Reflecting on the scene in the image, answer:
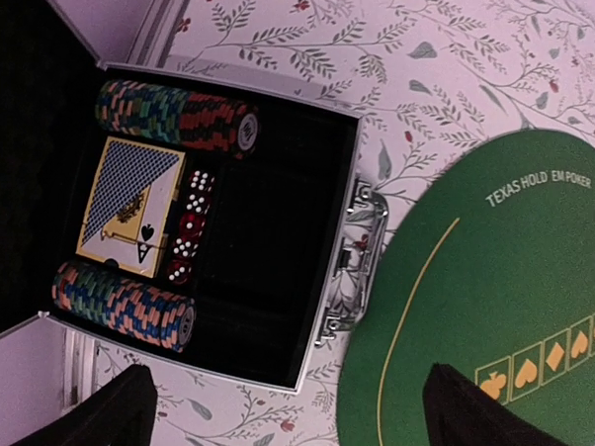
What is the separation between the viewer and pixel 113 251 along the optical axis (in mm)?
212

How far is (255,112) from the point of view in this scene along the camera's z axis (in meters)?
0.23

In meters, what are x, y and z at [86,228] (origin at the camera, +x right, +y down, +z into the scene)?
(-0.152, 0.005, 0.210)

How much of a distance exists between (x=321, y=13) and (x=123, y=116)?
7.44 inches

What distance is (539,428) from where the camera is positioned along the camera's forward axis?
0.27 metres

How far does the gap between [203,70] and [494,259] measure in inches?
11.75

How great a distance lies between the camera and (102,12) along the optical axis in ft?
0.71

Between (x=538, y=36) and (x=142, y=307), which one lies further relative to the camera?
(x=538, y=36)

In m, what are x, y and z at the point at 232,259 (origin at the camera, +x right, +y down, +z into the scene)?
(-0.047, 0.027, 0.242)

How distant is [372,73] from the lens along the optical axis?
26.1 centimetres

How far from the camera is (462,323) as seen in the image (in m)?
0.26

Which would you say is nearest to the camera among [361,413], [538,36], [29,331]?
[29,331]

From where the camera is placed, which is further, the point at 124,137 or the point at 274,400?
the point at 274,400

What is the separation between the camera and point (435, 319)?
0.26m

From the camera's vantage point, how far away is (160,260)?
222 mm

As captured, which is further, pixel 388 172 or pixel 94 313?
pixel 388 172

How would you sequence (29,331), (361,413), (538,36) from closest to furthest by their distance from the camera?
(29,331), (361,413), (538,36)

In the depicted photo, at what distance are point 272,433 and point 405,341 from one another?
0.448 feet

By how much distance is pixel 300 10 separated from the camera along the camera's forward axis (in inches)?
10.11

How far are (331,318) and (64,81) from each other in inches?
10.00

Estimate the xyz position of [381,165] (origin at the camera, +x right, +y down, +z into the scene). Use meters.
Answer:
(0.066, -0.045, 0.260)

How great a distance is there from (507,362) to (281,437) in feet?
0.73

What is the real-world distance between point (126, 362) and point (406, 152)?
0.949ft
